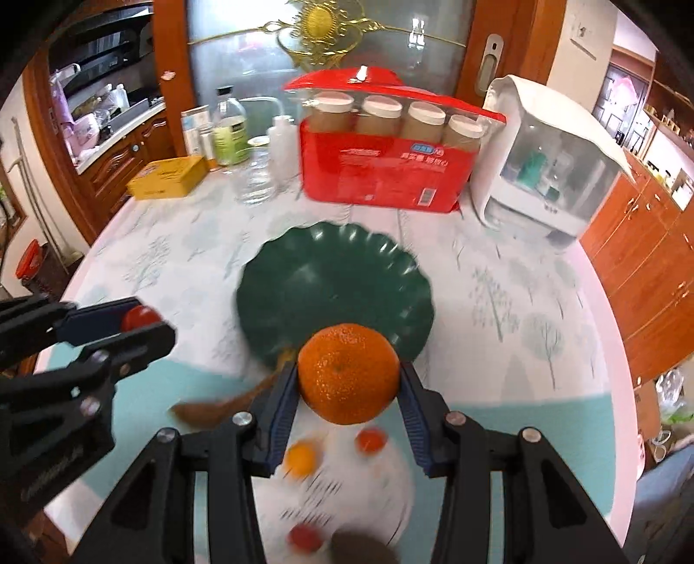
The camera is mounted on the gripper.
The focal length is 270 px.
Q1. More than 0.017 m wide: is that true of the orange at 348,363? True or false?
A1. true

